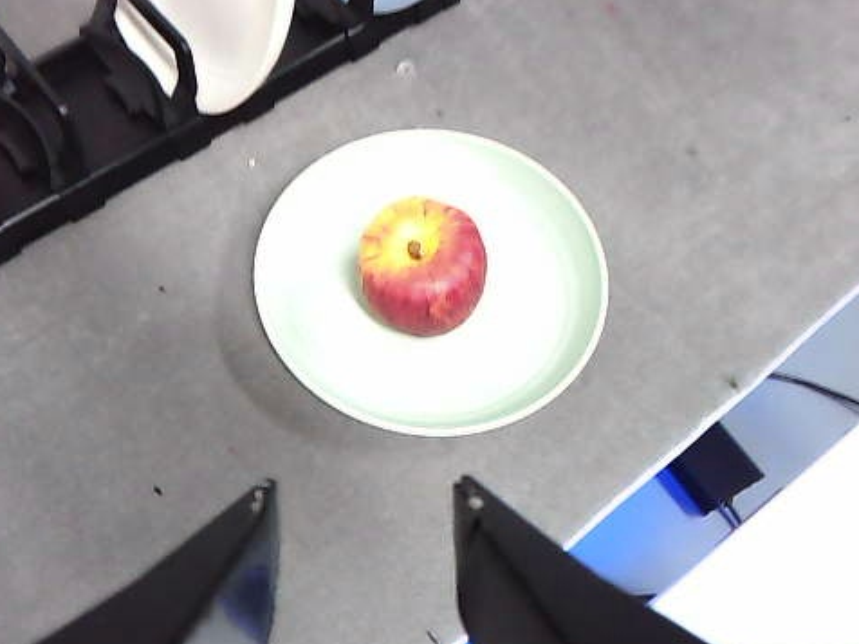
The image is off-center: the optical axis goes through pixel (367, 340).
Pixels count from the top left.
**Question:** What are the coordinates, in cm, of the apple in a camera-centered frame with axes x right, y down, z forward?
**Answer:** (2.7, -4.7, 42.2)

